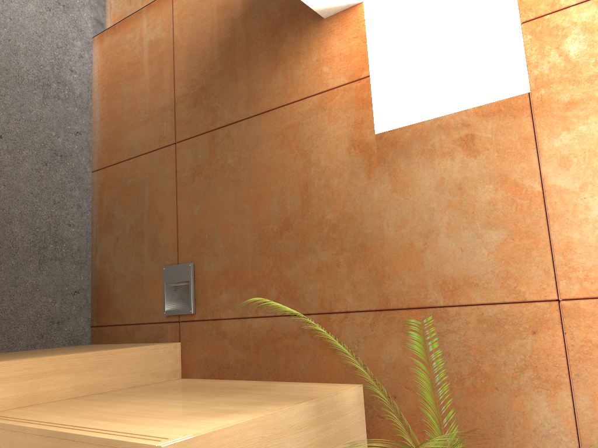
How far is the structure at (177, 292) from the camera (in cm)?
274.3
